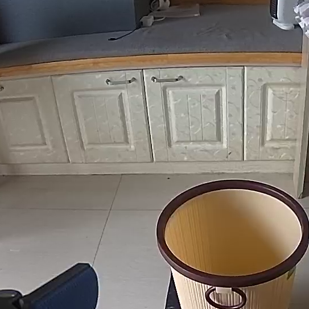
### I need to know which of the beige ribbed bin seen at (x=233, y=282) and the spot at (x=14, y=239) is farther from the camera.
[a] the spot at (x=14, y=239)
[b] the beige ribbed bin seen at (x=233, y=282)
[a] the spot at (x=14, y=239)

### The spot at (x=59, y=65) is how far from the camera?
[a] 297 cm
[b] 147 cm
[b] 147 cm

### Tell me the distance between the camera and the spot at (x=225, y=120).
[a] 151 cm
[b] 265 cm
[a] 151 cm

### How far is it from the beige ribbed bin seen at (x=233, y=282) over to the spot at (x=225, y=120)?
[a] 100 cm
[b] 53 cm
[a] 100 cm

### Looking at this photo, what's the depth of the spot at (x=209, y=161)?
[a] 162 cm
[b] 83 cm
[a] 162 cm

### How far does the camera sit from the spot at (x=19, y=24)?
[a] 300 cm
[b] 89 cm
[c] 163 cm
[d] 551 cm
[c] 163 cm

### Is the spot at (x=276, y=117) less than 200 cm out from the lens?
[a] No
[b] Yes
[b] Yes

